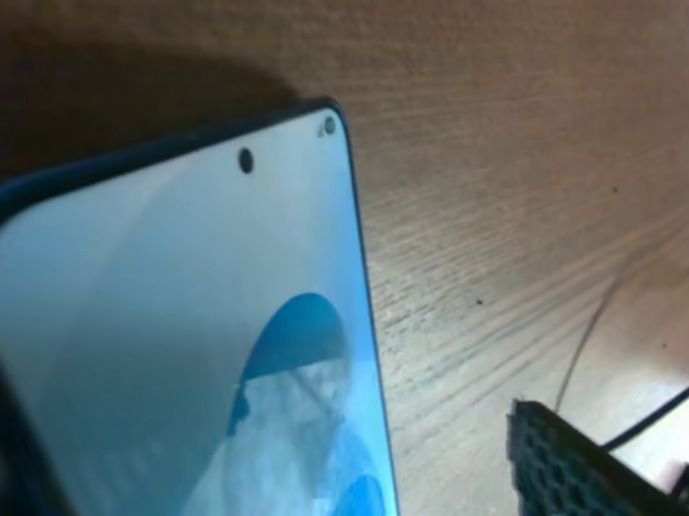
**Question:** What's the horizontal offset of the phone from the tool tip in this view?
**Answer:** Left by 1.3 in

